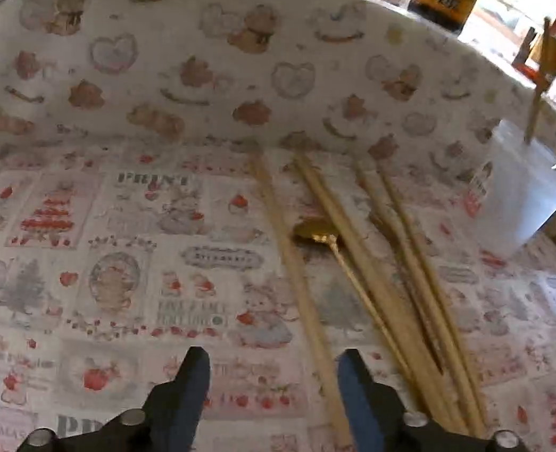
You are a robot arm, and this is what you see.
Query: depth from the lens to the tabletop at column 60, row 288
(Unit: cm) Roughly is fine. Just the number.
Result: 14
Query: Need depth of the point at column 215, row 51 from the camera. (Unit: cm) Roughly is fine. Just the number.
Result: 21
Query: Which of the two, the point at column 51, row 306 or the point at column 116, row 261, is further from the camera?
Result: point at column 116, row 261
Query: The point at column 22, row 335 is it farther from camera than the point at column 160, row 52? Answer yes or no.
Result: no
